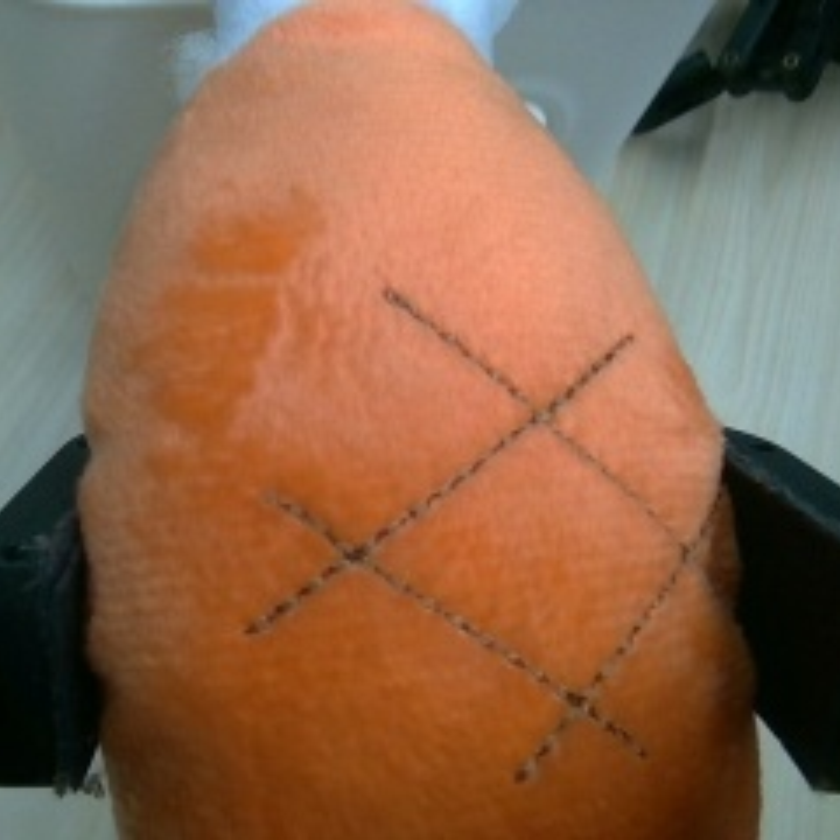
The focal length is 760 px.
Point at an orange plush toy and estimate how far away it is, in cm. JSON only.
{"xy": [414, 642], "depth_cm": 6.3}
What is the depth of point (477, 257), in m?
0.068
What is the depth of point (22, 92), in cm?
15.6
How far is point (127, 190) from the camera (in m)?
0.180
